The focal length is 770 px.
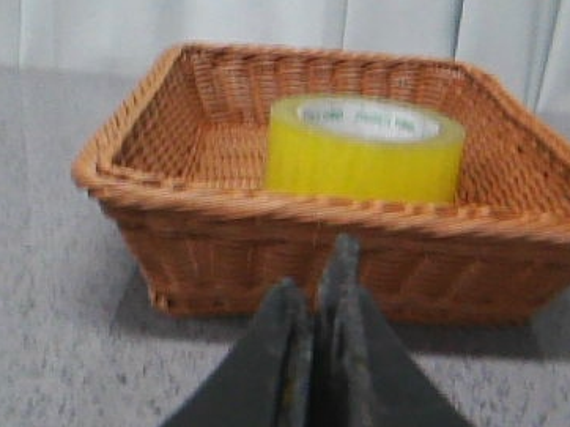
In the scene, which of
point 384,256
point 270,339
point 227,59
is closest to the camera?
point 270,339

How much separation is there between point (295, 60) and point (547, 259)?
13.29 inches

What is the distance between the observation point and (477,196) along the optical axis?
18.57 inches

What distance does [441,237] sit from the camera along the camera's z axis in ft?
0.984

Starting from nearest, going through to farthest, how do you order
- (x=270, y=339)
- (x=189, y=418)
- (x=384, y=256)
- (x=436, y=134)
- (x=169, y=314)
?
1. (x=189, y=418)
2. (x=270, y=339)
3. (x=384, y=256)
4. (x=169, y=314)
5. (x=436, y=134)

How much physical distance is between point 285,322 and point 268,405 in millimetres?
24

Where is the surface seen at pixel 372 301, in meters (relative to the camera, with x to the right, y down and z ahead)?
(0.012, 0.013, 0.110)

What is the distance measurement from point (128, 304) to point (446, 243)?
0.145 metres

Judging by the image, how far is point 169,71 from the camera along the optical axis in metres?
0.523

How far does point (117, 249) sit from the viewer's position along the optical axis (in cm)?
40.4

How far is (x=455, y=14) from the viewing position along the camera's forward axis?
75.7 centimetres

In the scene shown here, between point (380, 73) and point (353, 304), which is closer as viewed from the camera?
point (353, 304)

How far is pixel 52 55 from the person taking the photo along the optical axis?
0.779 meters

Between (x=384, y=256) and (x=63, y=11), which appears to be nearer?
(x=384, y=256)

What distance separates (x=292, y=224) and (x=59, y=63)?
0.557 m

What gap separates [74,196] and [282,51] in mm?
214

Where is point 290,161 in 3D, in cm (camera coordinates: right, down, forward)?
(0.3, -2.8, 40.8)

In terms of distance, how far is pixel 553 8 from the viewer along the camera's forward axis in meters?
0.759

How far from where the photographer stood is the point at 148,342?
1.063 feet

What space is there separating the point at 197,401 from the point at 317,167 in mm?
315

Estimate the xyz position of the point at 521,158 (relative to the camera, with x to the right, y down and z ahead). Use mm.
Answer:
(137, -32, 440)

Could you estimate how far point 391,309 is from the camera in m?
0.340
